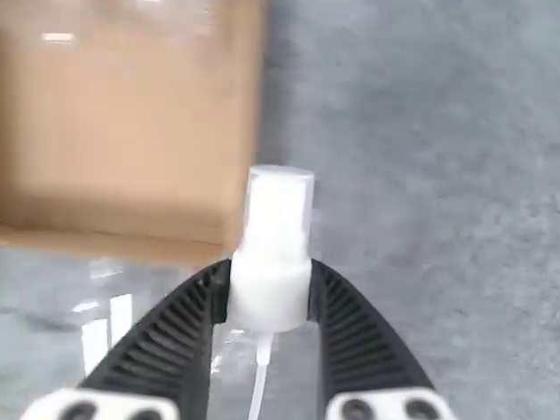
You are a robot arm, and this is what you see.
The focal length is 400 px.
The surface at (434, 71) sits 24 cm from the camera.
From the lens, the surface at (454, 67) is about 24 cm away.
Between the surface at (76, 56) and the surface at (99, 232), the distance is 11 cm.
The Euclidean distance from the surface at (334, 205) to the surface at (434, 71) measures 10 cm.
